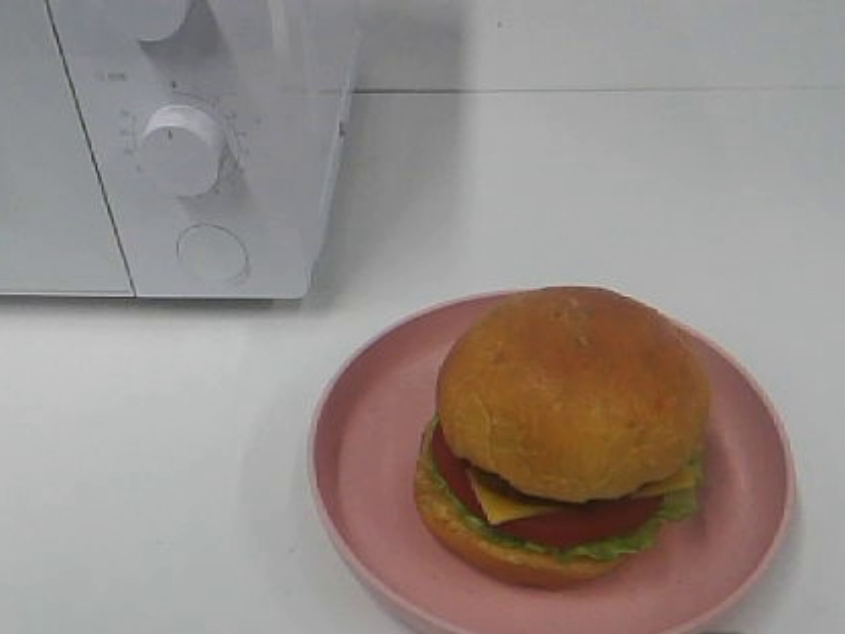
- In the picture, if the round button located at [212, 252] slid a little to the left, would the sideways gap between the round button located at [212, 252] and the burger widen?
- Yes.
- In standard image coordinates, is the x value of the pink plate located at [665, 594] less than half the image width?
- No.
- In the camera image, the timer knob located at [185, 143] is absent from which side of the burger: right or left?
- Right.
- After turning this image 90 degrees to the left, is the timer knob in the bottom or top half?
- Bottom.
